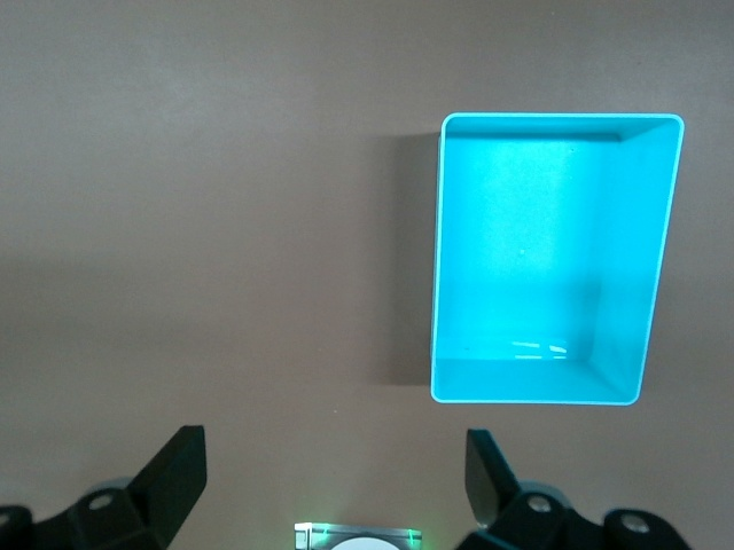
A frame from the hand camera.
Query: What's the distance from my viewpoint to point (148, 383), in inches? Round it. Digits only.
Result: 25
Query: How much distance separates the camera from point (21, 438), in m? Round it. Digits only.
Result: 0.66
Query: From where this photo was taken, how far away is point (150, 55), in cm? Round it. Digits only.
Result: 53
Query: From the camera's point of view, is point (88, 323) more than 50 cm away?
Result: yes
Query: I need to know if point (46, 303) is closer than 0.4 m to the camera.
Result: no
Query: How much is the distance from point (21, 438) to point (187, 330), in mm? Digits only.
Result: 325
